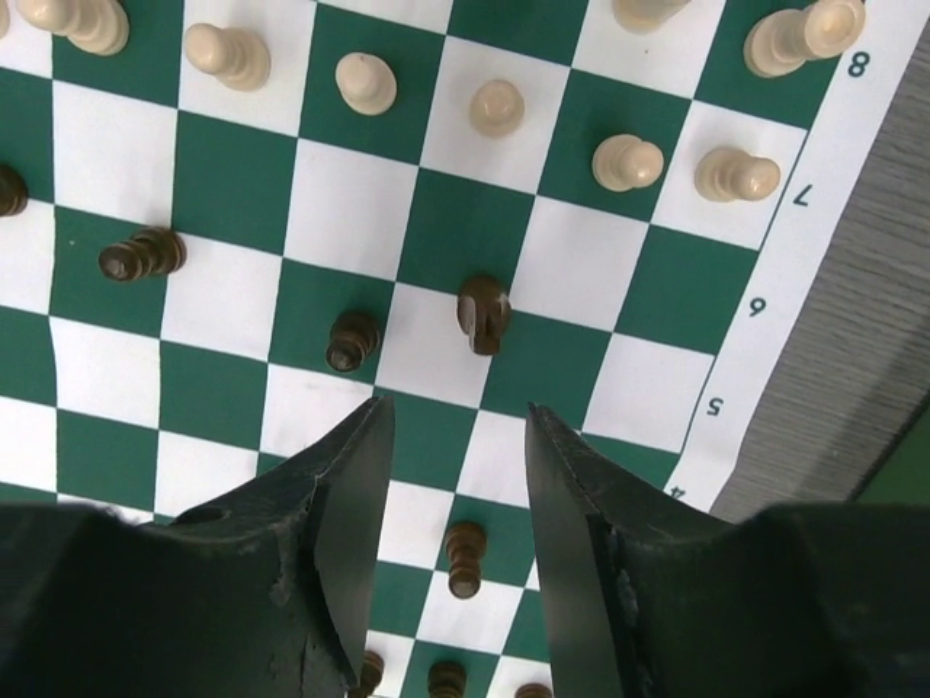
Suppose someone nudged the dark brown pawn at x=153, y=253 farther from the gripper. In the camera's view, would it shift right or left? left
To come at the dark brown pawn from its side facing away from the gripper, should you approach it from its left or right, in the camera's view? left
